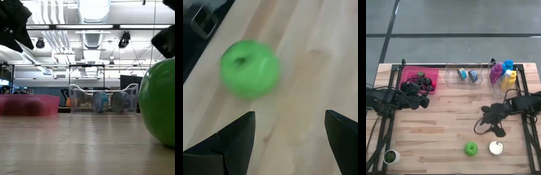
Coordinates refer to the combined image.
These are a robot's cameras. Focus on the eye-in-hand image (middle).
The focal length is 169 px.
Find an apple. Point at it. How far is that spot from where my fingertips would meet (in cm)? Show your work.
Where the fingertips would meet: pixel (294, 120), depth ~ 10.9 cm
Apple: pixel (250, 69), depth ~ 19.9 cm
Forward = object depth - fingertip depth = 19.9 - 10.9 = 9.0 cm
Right of the fingertips ~ -4.3 cm
Down from the fingertips ~ -4.5 cm
Total distance = sqrt(forward**2 + right**2 + down**2) = sqrt(9.0**2 + (-4.3)**2 + (-4.5)**2) = 10.9 cm
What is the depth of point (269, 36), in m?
0.302
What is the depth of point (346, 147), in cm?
8.0
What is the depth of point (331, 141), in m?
0.097
